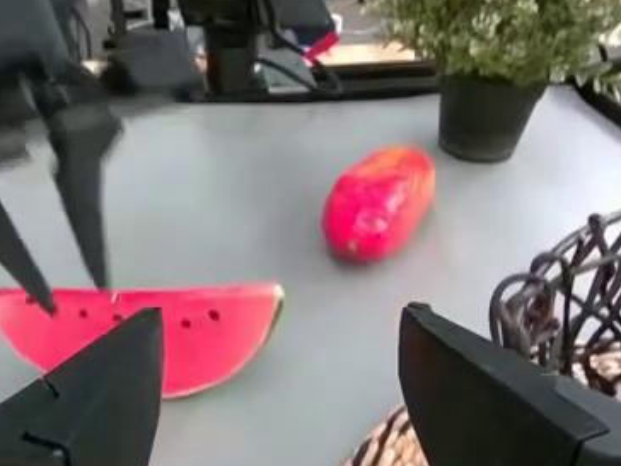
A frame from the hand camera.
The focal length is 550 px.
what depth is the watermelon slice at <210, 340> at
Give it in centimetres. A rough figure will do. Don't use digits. Twenty-seven centimetres
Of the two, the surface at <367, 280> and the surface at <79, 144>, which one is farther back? The surface at <367, 280>
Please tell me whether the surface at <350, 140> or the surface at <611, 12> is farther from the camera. The surface at <350, 140>
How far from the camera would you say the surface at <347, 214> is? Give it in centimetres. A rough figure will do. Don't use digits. Thirty-seven centimetres
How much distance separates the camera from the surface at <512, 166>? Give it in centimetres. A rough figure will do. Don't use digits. Fifty centimetres
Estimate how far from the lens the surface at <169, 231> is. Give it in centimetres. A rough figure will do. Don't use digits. Forty-one centimetres
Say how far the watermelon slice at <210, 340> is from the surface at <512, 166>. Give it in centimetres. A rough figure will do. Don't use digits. Thirty-four centimetres
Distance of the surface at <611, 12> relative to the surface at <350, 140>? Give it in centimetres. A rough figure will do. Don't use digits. Twenty-two centimetres
